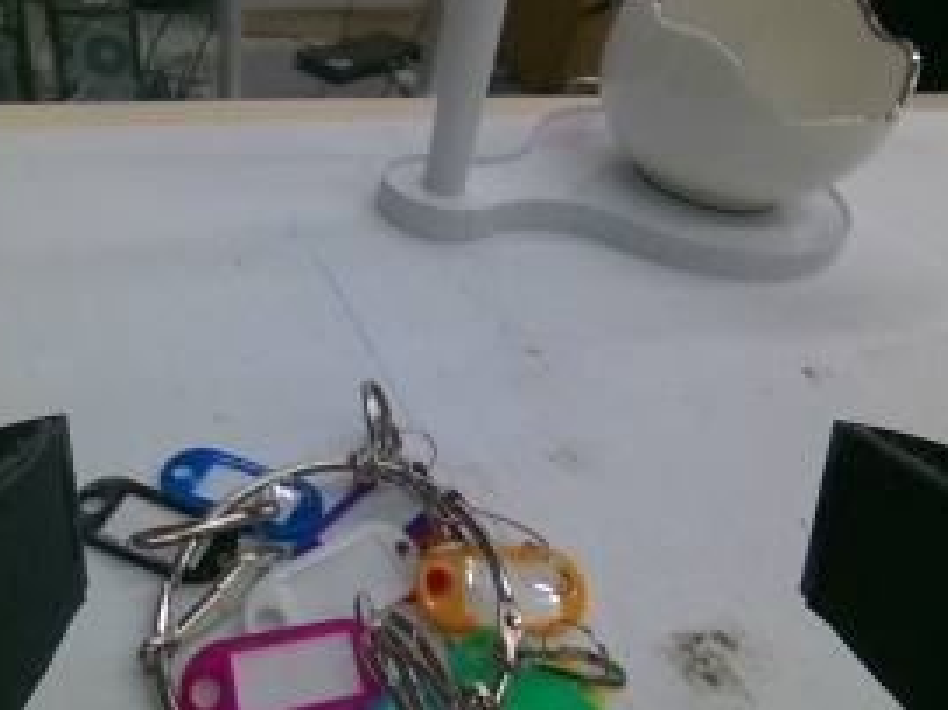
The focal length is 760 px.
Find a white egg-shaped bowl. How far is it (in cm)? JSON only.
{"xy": [795, 89], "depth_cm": 38.5}
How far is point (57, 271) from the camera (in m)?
0.29
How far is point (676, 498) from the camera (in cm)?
23.9
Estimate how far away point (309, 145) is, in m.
0.40
